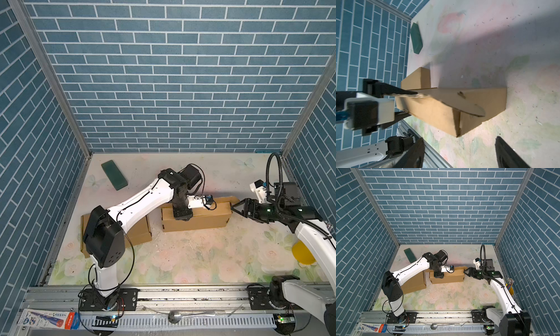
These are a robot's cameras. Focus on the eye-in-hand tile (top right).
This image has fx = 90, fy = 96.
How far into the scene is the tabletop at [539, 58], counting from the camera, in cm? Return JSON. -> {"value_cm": 17.4}
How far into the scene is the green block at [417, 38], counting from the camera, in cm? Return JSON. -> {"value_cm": 59.2}
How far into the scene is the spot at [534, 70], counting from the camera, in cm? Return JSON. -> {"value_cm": 18.0}
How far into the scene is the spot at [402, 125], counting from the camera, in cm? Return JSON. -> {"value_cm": 75.0}
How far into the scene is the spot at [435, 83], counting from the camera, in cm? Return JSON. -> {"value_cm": 45.4}
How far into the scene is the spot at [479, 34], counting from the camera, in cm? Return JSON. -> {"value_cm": 29.1}
